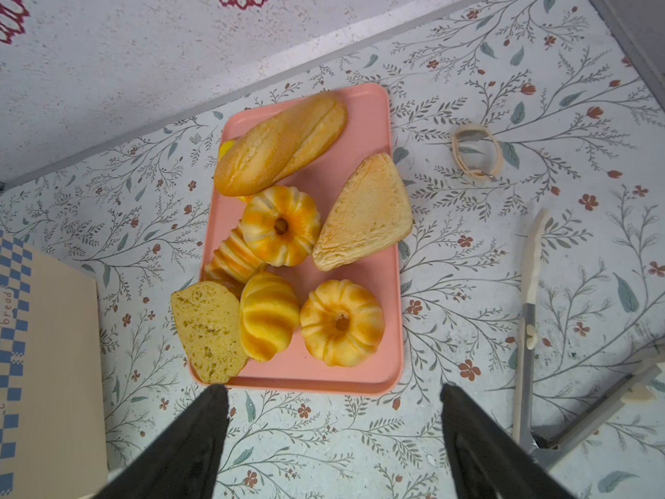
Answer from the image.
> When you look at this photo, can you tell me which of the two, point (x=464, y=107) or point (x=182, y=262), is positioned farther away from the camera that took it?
point (x=182, y=262)
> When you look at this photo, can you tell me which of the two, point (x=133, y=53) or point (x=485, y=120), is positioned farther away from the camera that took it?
point (x=133, y=53)
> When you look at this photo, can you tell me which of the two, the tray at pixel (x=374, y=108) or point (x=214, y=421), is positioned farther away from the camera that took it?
the tray at pixel (x=374, y=108)
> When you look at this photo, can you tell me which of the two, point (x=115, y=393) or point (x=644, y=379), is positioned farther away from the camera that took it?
point (x=115, y=393)
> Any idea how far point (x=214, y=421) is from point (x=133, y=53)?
about 22.4 in
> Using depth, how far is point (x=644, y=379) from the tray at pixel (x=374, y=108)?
about 15.1 in
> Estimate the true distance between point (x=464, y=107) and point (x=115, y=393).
about 23.3 in
